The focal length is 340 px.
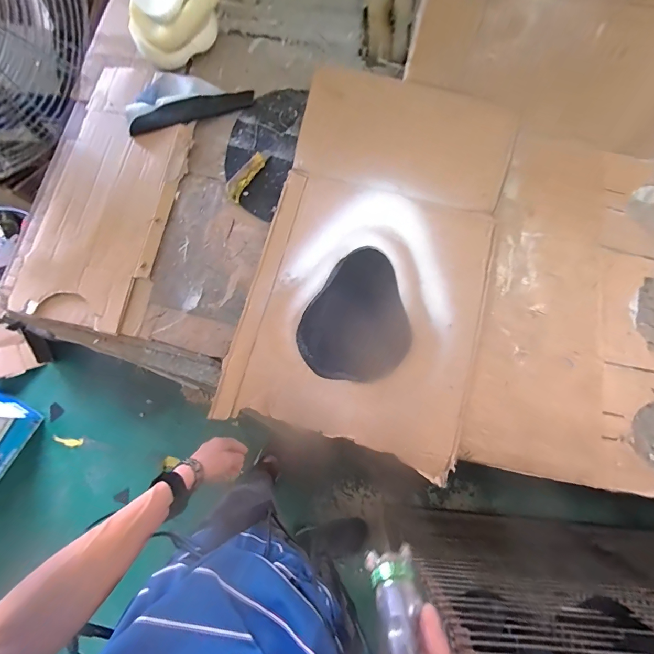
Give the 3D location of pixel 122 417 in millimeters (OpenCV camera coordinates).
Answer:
(-892, 394, 1493)

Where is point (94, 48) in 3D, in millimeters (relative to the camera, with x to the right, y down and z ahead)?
(-589, -703, 867)

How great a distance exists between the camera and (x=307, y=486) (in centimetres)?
130.0

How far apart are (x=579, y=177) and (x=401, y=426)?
0.672 meters

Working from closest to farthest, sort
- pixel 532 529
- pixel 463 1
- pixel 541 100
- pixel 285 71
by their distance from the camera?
pixel 463 1, pixel 541 100, pixel 285 71, pixel 532 529

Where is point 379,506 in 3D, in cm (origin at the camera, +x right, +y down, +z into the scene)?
(20.1, 69.2, 132.1)

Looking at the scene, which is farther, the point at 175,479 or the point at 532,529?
the point at 532,529

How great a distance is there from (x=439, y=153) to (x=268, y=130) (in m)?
0.395

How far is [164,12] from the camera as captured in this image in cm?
70.3

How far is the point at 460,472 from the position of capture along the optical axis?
138.9 cm

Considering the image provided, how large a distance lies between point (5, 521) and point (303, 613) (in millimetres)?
1726

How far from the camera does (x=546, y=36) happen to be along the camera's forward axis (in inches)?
26.54

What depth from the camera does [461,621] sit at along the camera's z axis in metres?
0.557

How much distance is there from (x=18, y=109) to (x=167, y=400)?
3.483 feet

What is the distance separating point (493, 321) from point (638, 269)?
35.4 cm

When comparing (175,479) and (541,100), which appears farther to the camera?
(541,100)

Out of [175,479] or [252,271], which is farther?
[252,271]

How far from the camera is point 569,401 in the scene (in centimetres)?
66.1

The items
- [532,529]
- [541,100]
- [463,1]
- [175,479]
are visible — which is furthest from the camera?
[532,529]

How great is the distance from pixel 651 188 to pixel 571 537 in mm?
1078

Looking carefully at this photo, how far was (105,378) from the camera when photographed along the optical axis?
1.494 meters

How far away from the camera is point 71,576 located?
0.356 m

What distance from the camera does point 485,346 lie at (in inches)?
27.15
